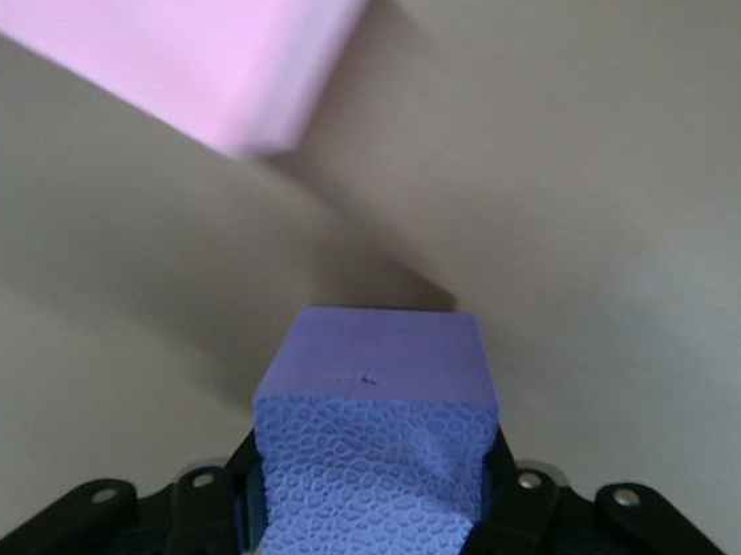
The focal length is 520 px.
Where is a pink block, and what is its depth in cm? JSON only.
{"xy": [182, 27], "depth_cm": 11.1}
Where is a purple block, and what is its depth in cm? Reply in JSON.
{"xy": [376, 430], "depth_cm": 11.8}
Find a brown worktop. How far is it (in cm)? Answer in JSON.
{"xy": [620, 198], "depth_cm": 18.0}
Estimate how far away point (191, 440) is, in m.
0.201
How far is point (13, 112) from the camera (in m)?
0.172
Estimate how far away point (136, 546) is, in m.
0.103
